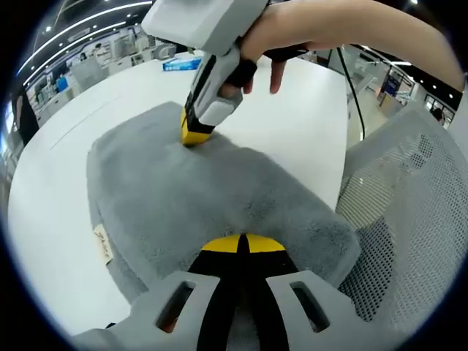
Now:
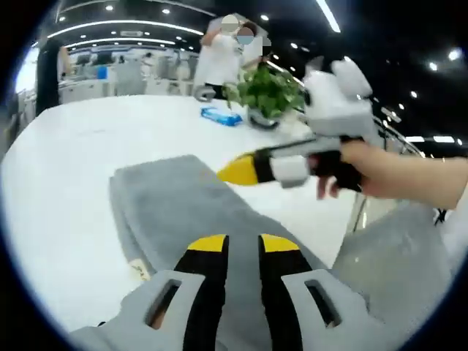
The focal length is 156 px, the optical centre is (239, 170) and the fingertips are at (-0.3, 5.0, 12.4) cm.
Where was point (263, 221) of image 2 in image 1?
[245, 152]
